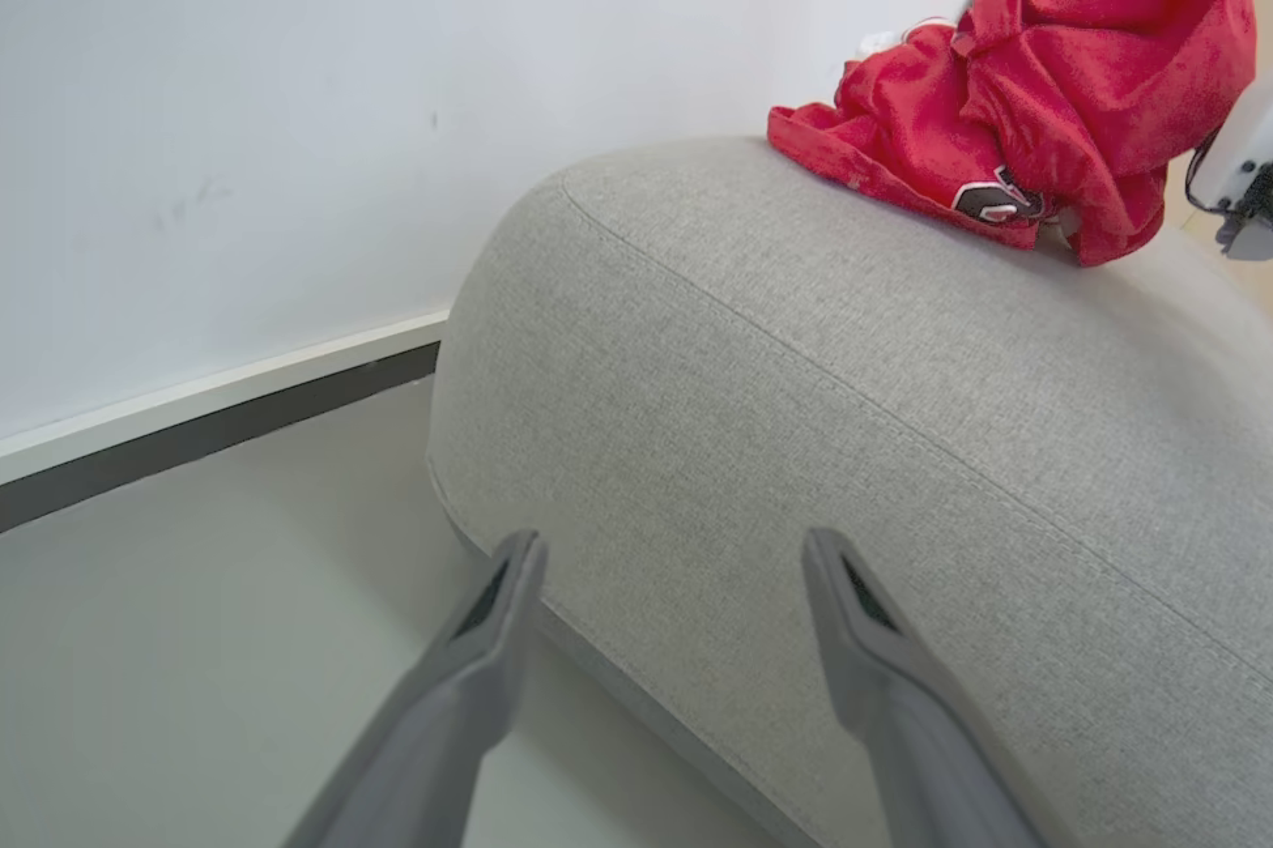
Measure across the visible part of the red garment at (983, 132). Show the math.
Real size ≈ 23.0 cm
Endpoints: (769, 132), (1208, 132)
Apparent size = 1208 − 769 = 439 px
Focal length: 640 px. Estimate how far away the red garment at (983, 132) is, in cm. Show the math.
Depth = focal length × real size / apparent size = 640 × 23.0 / 439 = 33.5 cm
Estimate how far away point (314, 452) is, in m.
0.57
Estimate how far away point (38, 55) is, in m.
0.30
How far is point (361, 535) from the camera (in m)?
0.52
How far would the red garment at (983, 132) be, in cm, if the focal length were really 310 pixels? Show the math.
Depth = focal length × real size / apparent size = 310 × 23.0 / 439 = 16.2 cm
